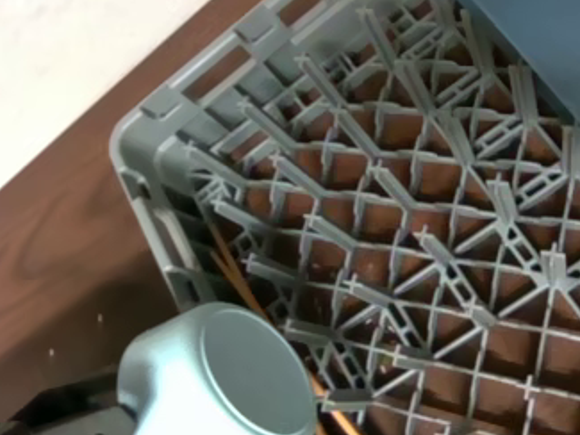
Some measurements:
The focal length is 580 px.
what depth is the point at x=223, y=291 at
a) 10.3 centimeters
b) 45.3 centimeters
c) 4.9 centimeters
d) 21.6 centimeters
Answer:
b
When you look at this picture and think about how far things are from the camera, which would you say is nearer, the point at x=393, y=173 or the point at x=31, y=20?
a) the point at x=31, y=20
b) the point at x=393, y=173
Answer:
b
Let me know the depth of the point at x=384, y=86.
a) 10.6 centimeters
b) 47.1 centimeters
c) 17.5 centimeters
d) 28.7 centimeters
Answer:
b
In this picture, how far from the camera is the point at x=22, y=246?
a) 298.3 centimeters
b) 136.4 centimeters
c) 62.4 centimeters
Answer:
c
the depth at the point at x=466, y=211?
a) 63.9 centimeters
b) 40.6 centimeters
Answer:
b
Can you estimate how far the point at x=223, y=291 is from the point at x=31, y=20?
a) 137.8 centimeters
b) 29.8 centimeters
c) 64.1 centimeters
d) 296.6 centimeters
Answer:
b
